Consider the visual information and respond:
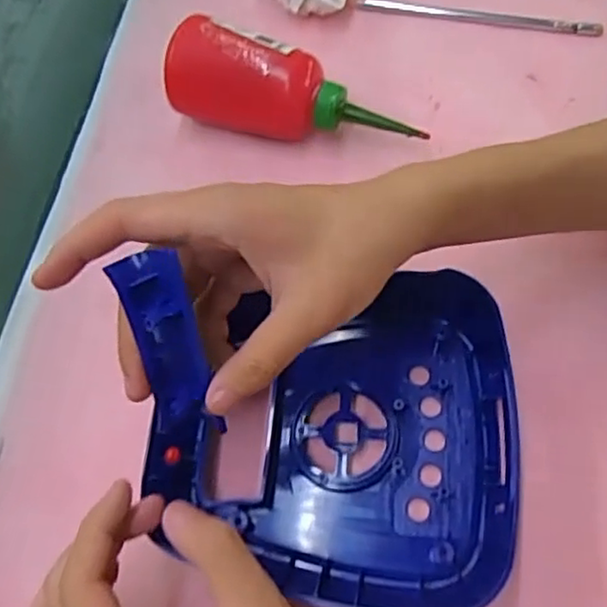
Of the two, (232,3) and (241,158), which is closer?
(241,158)

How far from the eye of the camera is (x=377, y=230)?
27.2 cm

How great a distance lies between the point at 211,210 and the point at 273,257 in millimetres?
30

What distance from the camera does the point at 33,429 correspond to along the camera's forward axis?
373 mm

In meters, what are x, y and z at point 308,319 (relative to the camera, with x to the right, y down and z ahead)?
(0.002, 0.006, 0.268)

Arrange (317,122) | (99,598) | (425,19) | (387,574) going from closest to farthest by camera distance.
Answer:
(99,598)
(387,574)
(317,122)
(425,19)

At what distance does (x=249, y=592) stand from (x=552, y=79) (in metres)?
0.387

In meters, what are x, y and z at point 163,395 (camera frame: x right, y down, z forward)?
(-0.058, 0.038, 0.279)

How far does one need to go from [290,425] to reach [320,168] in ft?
0.588

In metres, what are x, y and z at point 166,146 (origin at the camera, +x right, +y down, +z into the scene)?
(-0.092, -0.106, 0.448)

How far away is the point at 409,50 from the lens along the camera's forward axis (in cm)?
46.9

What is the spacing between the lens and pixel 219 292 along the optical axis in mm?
313

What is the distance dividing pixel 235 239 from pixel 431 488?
0.563 ft

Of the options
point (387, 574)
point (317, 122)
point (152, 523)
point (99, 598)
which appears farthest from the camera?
point (317, 122)

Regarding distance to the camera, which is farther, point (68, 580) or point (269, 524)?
point (269, 524)

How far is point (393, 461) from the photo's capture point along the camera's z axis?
1.119ft

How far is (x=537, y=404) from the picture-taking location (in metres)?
0.365

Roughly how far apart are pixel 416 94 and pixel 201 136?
0.152 meters

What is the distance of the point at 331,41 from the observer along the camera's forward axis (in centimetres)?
47.6

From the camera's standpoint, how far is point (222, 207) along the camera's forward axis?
0.257 meters

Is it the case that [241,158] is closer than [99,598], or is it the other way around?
[99,598]

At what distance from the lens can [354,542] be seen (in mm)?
332

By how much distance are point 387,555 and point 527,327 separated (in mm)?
149
